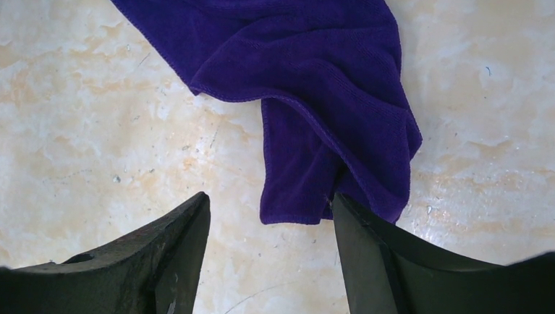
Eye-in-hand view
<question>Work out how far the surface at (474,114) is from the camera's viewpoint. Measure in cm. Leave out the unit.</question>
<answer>22.3</answer>
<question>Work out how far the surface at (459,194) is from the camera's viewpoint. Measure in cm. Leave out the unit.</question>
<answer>22.8</answer>
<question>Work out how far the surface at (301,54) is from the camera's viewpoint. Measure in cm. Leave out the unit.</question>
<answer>23.6</answer>
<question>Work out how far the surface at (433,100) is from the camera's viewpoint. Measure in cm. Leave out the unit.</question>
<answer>23.0</answer>
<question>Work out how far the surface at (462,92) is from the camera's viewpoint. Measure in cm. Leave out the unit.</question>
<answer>22.5</answer>
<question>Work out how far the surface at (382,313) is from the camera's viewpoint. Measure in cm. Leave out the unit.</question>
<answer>8.2</answer>
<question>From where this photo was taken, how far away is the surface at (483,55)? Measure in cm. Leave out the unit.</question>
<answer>22.0</answer>
